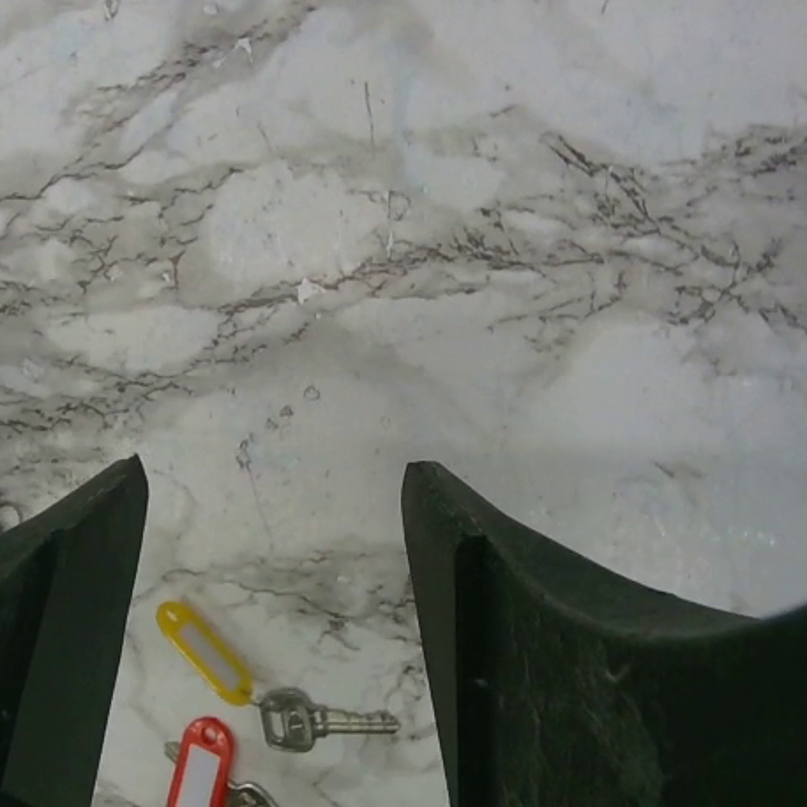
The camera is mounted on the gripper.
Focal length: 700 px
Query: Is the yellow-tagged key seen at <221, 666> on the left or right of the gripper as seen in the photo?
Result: left
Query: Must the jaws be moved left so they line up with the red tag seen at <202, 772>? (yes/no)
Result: yes
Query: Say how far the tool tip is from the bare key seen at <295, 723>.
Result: around 161 millimeters
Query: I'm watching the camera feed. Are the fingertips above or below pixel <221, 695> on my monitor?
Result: above
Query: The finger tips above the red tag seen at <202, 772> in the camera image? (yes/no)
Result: yes
